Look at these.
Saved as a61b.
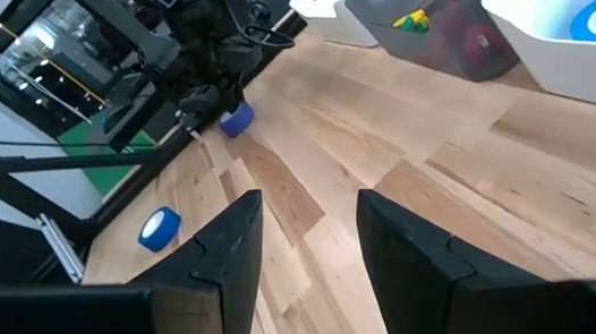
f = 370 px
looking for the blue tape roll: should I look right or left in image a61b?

left

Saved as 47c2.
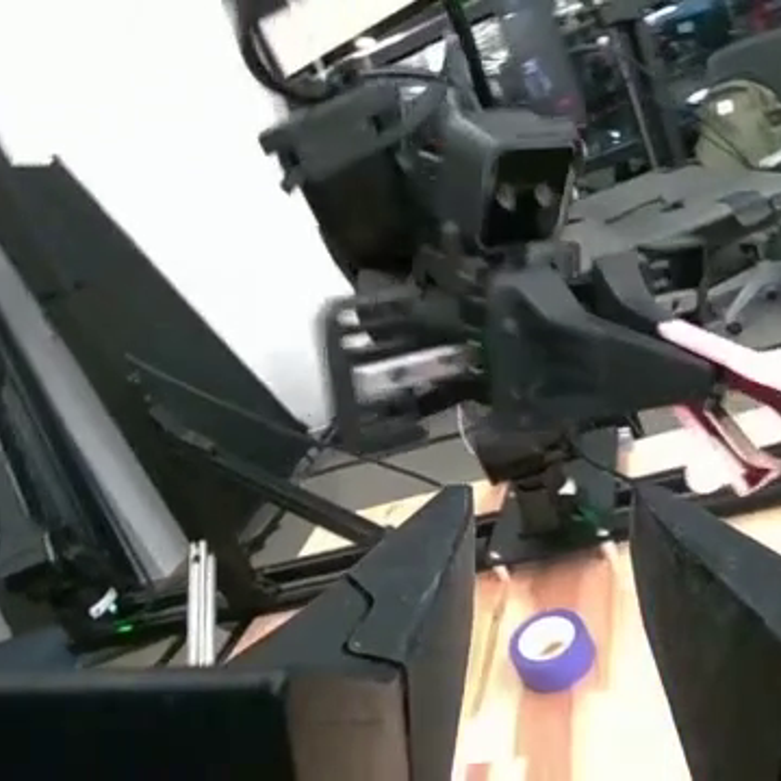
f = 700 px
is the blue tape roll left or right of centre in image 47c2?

right

